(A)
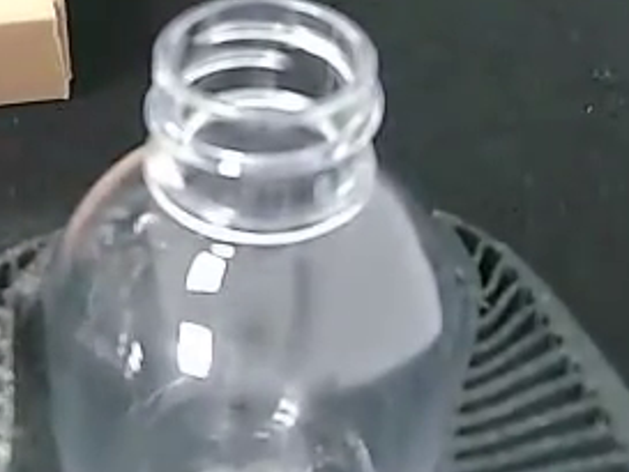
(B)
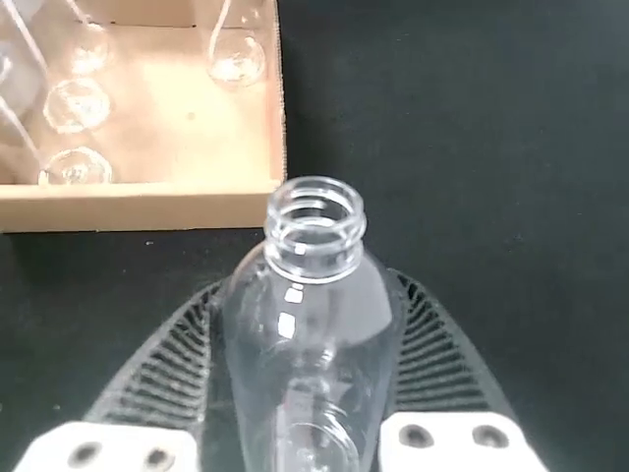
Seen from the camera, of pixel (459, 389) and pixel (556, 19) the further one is pixel (556, 19).
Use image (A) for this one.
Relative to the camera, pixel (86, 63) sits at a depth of 26.2 cm.
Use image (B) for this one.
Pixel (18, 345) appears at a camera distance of 23.0 cm.
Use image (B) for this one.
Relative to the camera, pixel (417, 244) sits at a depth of 26.1 cm.
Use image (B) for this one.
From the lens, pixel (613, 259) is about 26.3 cm away.
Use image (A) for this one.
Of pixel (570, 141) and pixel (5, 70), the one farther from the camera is pixel (570, 141).
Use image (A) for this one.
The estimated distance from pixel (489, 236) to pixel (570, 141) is 3.5 cm.
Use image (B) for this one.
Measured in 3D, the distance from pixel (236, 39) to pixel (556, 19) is 23.5 cm.
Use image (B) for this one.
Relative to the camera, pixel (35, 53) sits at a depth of 27.3 cm.
